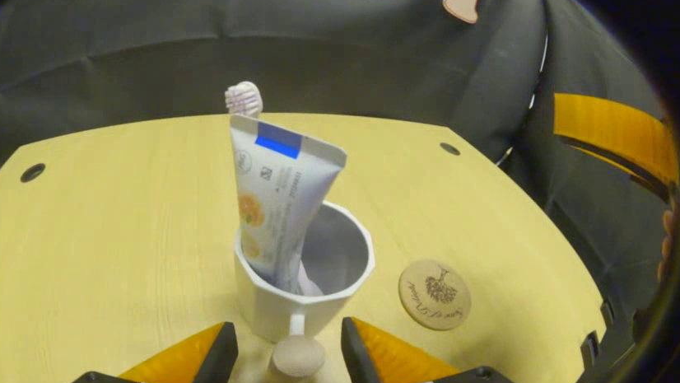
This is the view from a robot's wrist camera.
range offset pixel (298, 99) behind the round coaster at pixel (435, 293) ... 325 mm.
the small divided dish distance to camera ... No small divided dish in view.
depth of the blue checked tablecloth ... Not in this picture.
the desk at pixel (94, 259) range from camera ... 176 mm.
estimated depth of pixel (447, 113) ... 749 mm.
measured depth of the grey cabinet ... Grey cabinet not found.
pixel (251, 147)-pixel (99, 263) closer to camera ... Pixel (251, 147).
